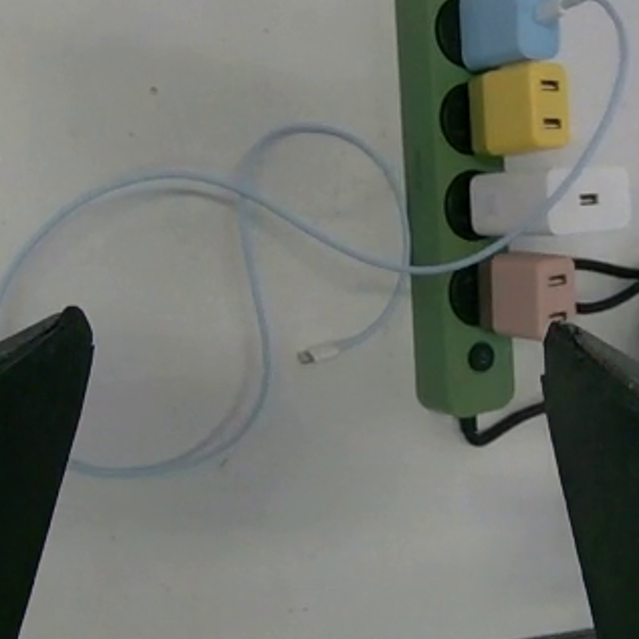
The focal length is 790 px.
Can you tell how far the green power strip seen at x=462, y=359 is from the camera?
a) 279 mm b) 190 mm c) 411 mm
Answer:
c) 411 mm
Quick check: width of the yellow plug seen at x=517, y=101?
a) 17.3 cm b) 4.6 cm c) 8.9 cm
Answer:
b) 4.6 cm
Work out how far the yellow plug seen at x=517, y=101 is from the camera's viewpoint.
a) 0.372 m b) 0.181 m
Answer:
a) 0.372 m
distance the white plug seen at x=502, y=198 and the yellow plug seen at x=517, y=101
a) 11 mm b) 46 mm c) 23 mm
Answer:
b) 46 mm
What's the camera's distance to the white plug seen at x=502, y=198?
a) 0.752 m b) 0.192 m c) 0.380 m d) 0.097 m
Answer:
c) 0.380 m
